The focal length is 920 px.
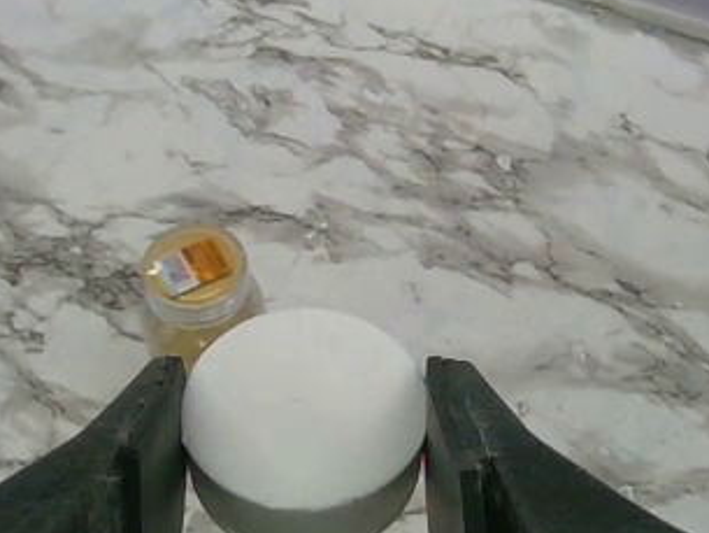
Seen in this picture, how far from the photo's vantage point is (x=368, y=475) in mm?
131

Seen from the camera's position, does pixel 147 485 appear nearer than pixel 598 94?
Yes

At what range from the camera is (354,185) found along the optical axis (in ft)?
1.62

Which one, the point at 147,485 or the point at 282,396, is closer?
the point at 147,485

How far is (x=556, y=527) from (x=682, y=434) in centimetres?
36.5

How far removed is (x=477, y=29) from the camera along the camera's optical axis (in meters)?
0.57

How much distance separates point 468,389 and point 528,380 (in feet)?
1.03

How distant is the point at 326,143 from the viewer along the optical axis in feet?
1.67

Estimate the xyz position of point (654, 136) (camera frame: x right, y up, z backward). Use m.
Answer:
(0.172, 0.075, -0.524)

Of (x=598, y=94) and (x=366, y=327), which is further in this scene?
(x=598, y=94)

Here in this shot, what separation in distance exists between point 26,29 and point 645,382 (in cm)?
41.0

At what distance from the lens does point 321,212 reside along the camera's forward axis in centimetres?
48.1

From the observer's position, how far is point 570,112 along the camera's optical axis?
1.748 feet

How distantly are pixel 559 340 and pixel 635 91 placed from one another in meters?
0.19

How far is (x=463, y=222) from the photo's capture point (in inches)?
18.95

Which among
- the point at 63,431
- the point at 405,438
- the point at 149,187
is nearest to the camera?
the point at 405,438

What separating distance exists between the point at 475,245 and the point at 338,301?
79 millimetres

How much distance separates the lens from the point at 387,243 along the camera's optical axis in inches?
18.58

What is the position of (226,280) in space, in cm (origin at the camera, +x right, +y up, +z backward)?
(-4.7, -0.5, -33.9)

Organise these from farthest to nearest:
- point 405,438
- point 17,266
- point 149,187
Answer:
point 149,187 > point 17,266 > point 405,438

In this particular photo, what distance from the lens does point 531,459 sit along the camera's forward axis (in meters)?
0.10

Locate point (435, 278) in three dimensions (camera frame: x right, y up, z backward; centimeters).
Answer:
(4.1, -0.6, -46.0)

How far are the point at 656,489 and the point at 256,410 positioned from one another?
0.31 metres
